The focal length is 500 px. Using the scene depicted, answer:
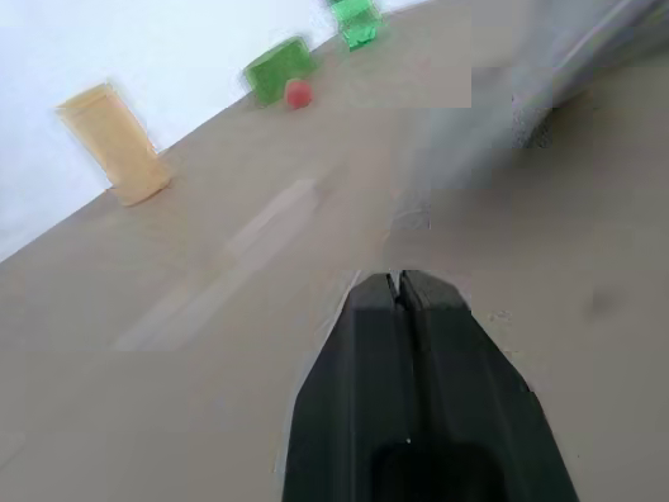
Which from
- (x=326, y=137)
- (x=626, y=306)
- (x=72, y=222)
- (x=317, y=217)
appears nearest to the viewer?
(x=626, y=306)

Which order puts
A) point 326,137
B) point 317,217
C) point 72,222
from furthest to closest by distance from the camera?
point 72,222
point 326,137
point 317,217

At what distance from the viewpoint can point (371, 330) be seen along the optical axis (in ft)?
0.239

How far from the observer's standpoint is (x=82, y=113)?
0.512 metres

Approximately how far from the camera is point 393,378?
66mm

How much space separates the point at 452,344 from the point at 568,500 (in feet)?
0.076

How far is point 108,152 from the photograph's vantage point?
20.91 inches

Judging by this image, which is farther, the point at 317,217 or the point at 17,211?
the point at 17,211

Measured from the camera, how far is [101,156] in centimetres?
53.2

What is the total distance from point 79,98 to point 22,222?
30.6cm

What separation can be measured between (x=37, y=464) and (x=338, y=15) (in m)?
0.643

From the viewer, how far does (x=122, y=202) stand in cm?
56.6

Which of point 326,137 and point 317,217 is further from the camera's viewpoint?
point 326,137

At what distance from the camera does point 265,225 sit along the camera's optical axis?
34.0 cm

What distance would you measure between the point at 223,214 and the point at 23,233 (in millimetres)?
497

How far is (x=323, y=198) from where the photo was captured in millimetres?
332

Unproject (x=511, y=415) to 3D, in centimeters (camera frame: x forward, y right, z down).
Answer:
(6.1, 2.2, 2.1)

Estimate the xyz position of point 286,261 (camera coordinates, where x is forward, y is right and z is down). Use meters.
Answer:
(0.284, -0.026, 0.006)

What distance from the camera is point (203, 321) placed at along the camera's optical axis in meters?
0.273

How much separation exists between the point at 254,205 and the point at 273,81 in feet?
1.117

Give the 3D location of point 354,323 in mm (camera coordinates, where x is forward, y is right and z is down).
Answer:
(74, 3, 11)

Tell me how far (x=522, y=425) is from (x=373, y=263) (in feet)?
0.592
